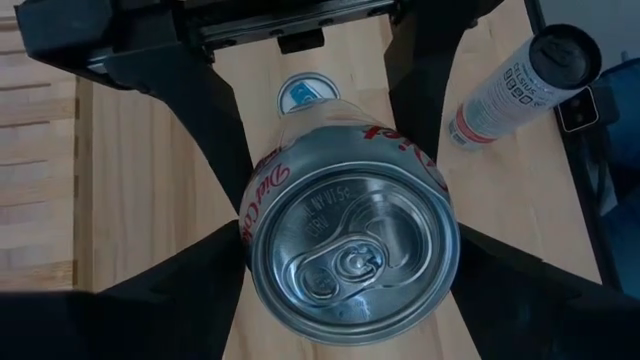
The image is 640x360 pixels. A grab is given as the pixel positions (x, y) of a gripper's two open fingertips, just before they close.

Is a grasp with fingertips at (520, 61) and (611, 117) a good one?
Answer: No

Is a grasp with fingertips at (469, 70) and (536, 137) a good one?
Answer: No

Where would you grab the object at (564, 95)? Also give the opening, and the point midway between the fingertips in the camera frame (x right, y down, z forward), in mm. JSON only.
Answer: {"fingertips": [[507, 42], [570, 111]], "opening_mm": 78, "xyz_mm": [184, -91, 274]}

